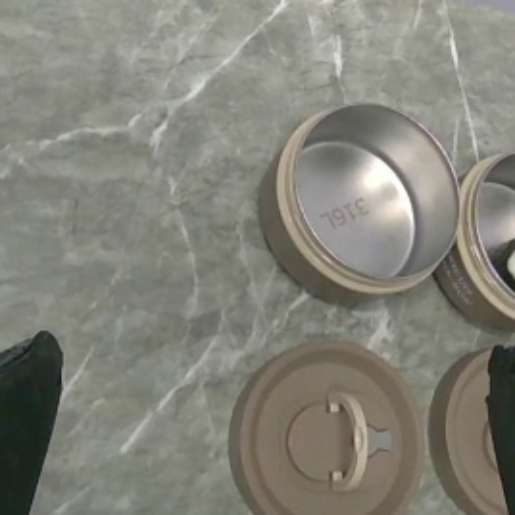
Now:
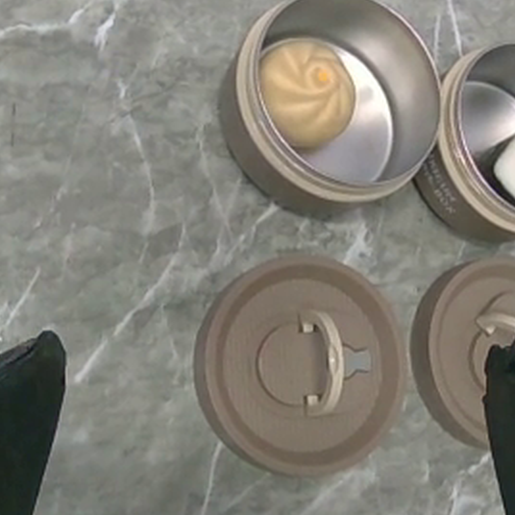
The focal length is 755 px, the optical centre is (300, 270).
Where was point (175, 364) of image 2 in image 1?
[212, 438]
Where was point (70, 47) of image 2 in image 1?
[128, 147]
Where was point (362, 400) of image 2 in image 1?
[383, 477]
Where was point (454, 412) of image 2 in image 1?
[468, 490]
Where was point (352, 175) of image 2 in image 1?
[376, 268]
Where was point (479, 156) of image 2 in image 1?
[493, 252]
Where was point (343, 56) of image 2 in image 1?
[370, 159]
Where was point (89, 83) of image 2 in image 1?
[143, 180]
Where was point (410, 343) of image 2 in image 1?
[427, 424]
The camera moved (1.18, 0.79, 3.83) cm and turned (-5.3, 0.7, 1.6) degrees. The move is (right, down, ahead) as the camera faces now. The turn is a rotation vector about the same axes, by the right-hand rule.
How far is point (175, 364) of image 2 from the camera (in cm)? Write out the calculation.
Match in image 1: (212, 438)
Lens distortion: small
Corrected for the turn = (212, 438) rotated by (5.3, -0.7, -1.6) degrees = (208, 369)
Shift in x = 208 − 175 = 33 px
Pixels from centre = 208 − 300 = -92 px
Depth = (focal length × move right − pixels from centre × move ahead) ÷ shift = (755 × 1.18 − (-92) × 3.83) ÷ 33 = (890.9 − (-352.36)) ÷ 33 = 1243.26 ÷ 33 = 37.7 cm
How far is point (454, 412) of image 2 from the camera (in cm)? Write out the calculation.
Match in image 1: (468, 490)
Lens distortion: small
Corrected for the turn = (468, 490) rotated by (5.3, -0.7, -1.6) degrees = (460, 411)
Shift in x = 460 − 454 = 6 px, too small to triangulate
Estimated depth ≈ 42.7 cm
